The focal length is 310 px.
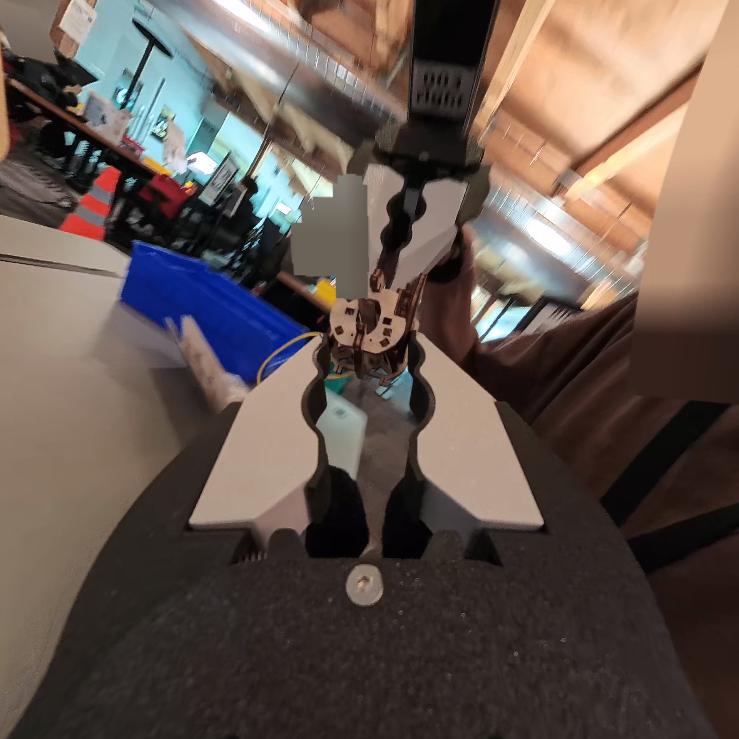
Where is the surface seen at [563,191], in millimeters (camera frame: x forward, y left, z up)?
(3422, -2139, 1969)

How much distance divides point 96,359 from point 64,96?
2.72 m

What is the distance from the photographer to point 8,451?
22.4cm

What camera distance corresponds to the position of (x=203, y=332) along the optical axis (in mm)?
528

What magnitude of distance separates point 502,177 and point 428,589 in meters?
4.26

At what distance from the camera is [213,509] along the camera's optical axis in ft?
0.21

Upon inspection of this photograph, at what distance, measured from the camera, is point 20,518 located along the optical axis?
195mm

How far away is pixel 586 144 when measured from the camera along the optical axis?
10.301 ft

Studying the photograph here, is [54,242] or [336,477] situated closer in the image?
[336,477]

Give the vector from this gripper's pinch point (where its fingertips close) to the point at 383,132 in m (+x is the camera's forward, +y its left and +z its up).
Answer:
(0.059, -0.009, 0.148)

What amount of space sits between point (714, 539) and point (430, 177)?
278 millimetres

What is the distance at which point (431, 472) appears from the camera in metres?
0.07

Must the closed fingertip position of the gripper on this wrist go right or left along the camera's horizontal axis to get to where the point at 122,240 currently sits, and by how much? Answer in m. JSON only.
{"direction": "left", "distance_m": 2.250}

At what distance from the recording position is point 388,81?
3.55m

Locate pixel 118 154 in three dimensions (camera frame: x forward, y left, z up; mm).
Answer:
(2464, 1993, 1705)

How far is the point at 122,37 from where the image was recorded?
173.85 inches

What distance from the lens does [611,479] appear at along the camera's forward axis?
24.3cm

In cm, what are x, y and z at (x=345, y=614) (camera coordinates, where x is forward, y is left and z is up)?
(4.6, 0.4, -3.7)

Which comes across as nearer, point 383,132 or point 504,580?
point 504,580

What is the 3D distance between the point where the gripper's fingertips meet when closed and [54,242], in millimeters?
752

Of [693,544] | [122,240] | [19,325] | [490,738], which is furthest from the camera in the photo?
[122,240]

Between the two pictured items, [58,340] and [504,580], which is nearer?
[504,580]

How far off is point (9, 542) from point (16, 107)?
4556 mm

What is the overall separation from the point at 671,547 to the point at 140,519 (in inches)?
10.85

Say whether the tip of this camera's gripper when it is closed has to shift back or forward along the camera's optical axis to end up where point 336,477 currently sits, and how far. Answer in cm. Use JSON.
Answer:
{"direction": "forward", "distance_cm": 19.6}

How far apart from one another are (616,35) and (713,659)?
366.2 centimetres

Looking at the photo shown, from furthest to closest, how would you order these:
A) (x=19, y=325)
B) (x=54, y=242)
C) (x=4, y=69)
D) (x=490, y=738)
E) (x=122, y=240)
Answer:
(x=122, y=240), (x=4, y=69), (x=54, y=242), (x=19, y=325), (x=490, y=738)
